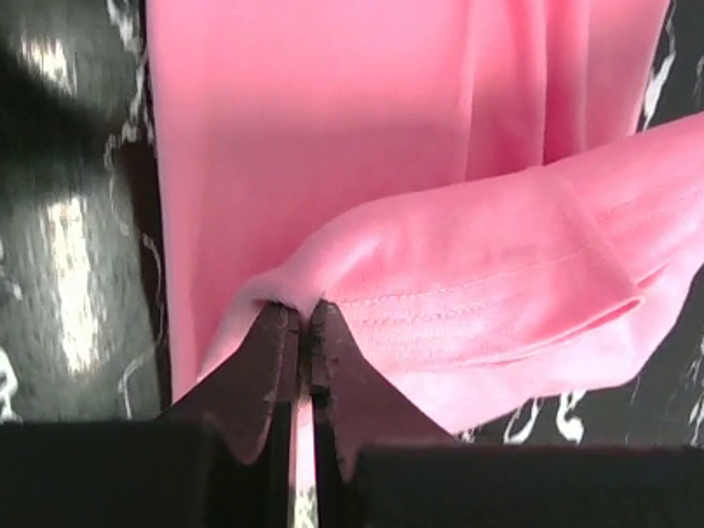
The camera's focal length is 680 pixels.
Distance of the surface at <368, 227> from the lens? Approximately 15.4 centimeters.
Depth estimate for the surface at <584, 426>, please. Its depth is about 38.5 centimeters.
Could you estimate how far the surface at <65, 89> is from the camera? Approximately 17.2 centimeters.
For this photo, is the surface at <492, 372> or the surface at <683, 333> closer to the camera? Should be the surface at <492, 372>.
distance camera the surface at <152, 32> The surface at <152, 32> sits about 17.7 centimeters away.
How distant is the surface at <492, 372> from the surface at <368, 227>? Somewhere around 5.8 centimeters.
